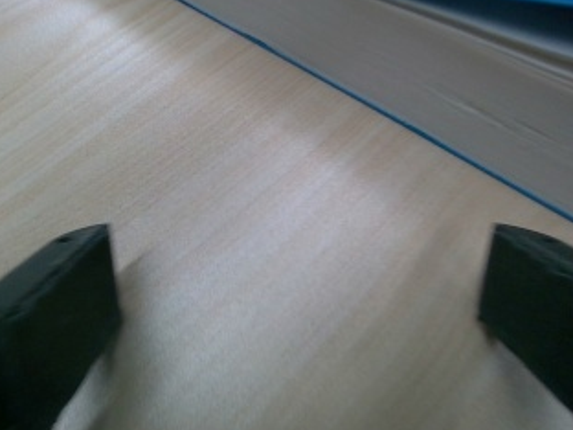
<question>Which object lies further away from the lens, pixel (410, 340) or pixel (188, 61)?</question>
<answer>pixel (188, 61)</answer>
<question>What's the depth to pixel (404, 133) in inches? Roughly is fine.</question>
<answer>6 inches</answer>
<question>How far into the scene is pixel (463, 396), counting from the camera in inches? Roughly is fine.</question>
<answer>4 inches</answer>
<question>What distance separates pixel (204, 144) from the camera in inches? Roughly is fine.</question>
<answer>5 inches</answer>
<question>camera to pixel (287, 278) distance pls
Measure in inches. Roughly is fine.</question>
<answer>5 inches</answer>
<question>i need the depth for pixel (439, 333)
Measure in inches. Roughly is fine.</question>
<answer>4 inches</answer>
